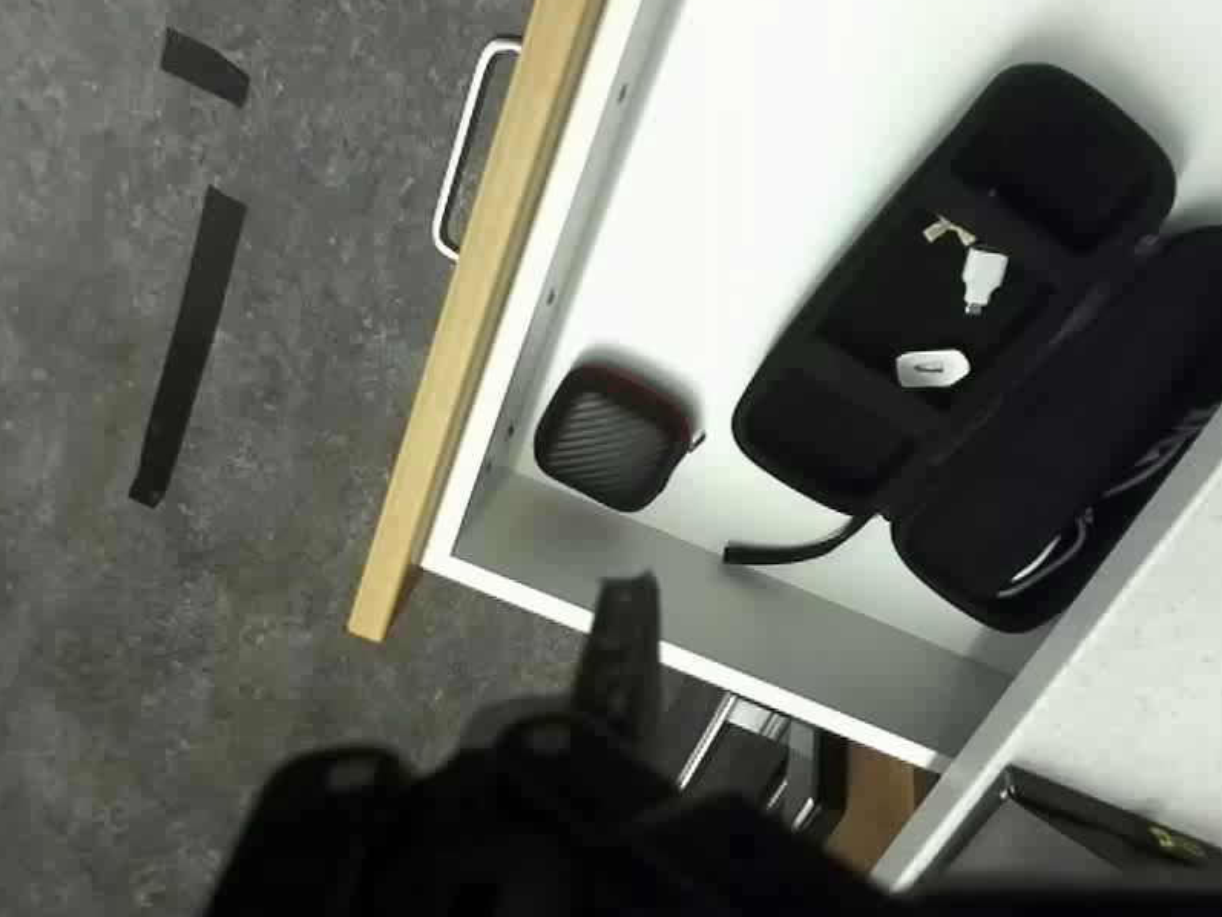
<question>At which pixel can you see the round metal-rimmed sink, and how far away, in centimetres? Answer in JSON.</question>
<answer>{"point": null, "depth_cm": null}</answer>
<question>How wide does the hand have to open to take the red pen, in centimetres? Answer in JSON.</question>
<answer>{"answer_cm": null}</answer>
